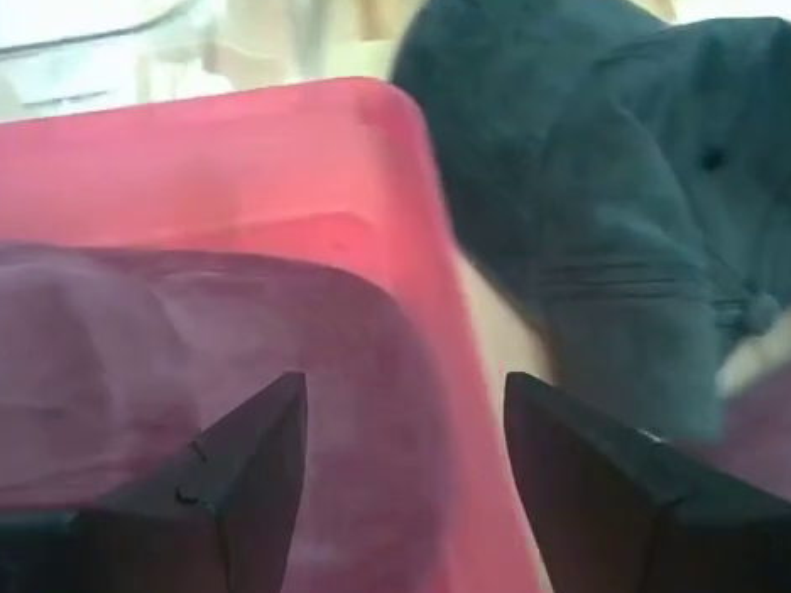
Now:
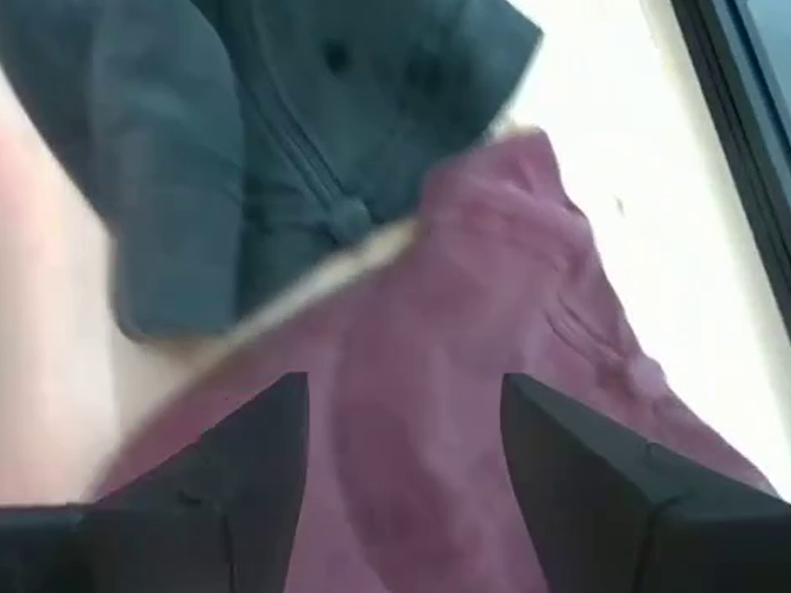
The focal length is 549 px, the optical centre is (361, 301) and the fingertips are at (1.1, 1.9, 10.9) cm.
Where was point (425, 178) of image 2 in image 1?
out of view
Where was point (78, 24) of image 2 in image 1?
[509, 152]
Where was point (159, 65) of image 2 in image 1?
[629, 190]
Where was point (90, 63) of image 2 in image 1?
[528, 189]
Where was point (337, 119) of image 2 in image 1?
[716, 215]
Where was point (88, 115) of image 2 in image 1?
[527, 237]
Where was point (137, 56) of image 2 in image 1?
[604, 184]
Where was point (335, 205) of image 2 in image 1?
[750, 302]
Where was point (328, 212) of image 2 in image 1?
[744, 308]
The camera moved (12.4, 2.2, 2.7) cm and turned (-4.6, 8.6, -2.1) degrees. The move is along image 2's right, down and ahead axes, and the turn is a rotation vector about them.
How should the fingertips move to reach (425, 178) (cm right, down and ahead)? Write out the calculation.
Match in image 1: out of view, so can't triangulate
Depth ~ 20.9 cm
Right of the camera = (x - centre x) * depth / focal length = (425 - 361) * 20.9 / 549 = 2.4 cm
Down from the camera = (y - centre y) * depth / focal length = (178 - 301) * 20.9 / 549 = -4.7 cm
Offset = (right, down, depth) - fingertips = (2.4, -4.7, 20.9) - (1.1, 1.9, 10.9) = (1.3, -6.6, 10.0) cm
Between the fingers? no
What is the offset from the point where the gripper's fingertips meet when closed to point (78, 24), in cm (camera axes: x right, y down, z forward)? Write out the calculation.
Match in image 1: (509, 152)
Lens distortion: small
Corrected for the turn = (509, 152) rotated by (4.6, -8.6, 2.1) degrees = (432, 113)
Disparity in x = 432 - 78 = 354 px
Pixels from centre = 432 - 361 = 71 px
Depth = (focal length * move right - pixels from centre * move ahead) / disparity = (549 * 12.4 - 71 * 2.7) / 354 = (6807.6 - 191.7) / 354 = 6615.9 / 354 = 18.7 cm
Right of the camera ~ -9.8 cm
Down from the camera ~ -9.6 cm
Offset = (right, down, depth) - fingertips = (-9.8, -9.6, 18.7) - (1.1, 1.9, 10.9) = (-10.9, -11.5, 7.8) cm
Between the fingers? no
